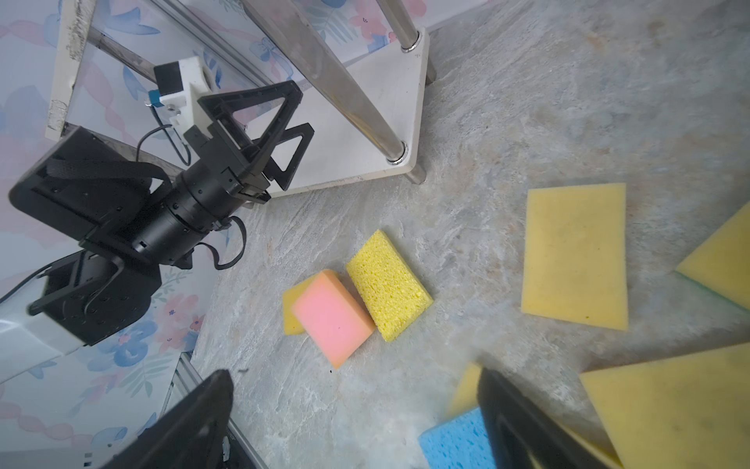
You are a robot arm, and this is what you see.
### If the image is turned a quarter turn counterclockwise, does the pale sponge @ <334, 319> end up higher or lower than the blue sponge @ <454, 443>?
lower

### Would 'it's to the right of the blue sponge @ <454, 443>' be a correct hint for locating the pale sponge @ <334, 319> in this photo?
no

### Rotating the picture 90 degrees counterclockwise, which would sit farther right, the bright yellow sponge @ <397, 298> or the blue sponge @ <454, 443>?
the blue sponge

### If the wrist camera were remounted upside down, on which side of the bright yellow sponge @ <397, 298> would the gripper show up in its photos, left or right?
right

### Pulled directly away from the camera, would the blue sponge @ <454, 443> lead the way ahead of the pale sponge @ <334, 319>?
no

